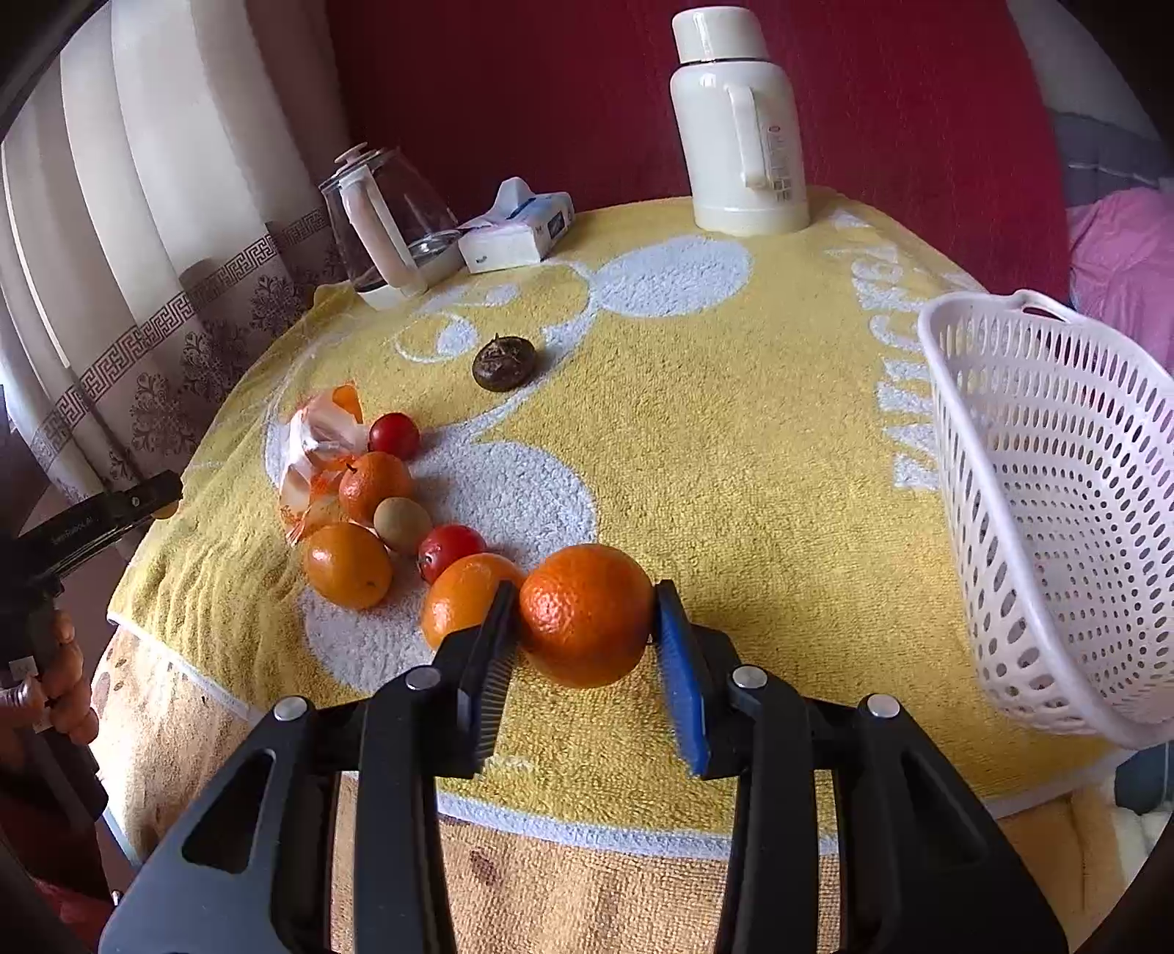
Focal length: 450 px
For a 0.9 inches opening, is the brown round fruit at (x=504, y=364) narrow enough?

no

